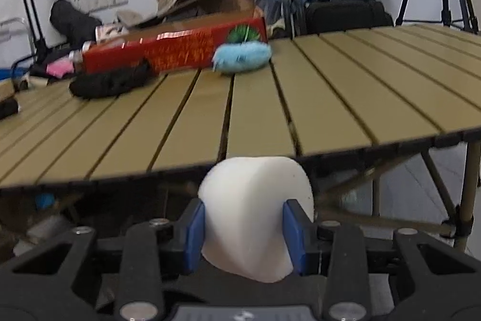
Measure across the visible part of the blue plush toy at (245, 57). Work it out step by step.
Physical size ≈ 8.7 cm
Edges: (212, 60), (271, 55)
Size in the image = √((271 - 212)² + (60 - 55)²) = 59 px
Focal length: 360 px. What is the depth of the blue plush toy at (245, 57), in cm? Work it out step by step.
Distance from the camera = focal length · physical size / size in the image = 360 · 8.7 / 59 = 53.1 cm
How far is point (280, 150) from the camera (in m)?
0.27
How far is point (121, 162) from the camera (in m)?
0.29
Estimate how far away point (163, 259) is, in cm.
9.2
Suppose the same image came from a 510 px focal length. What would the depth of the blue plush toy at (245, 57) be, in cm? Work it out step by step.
Distance from the camera = focal length · physical size / size in the image = 510 · 8.7 / 59 = 75.2 cm
